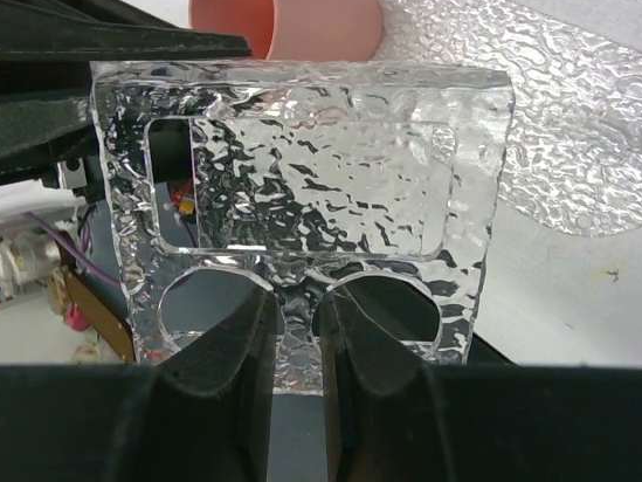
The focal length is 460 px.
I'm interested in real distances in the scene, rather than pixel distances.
The Euclidean distance from the spot at pixel (477, 469) to the spot at pixel (56, 323) measures 3406 mm.
In camera coordinates, the spot at pixel (492, 392) has a depth of 33 mm.
Given the spot at pixel (361, 324) and the spot at pixel (426, 201), the farther one from the lens is the spot at pixel (426, 201).
By my estimate, the spot at pixel (477, 469) is 30 mm from the camera.
The spot at pixel (418, 131) is at a depth of 111 mm.
